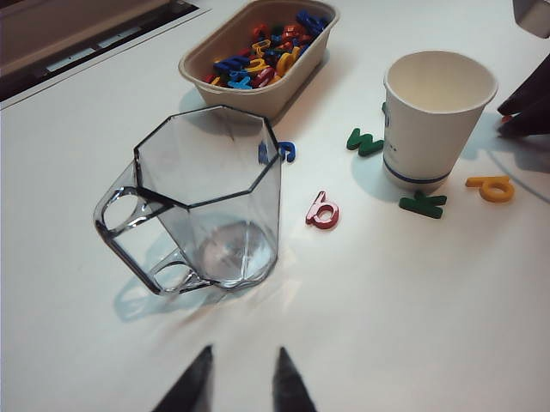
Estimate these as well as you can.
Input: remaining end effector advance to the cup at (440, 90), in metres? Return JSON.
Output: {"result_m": 0.242}
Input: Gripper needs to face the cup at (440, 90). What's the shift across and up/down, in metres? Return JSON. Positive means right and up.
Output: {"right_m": 0.128, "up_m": 0.012}
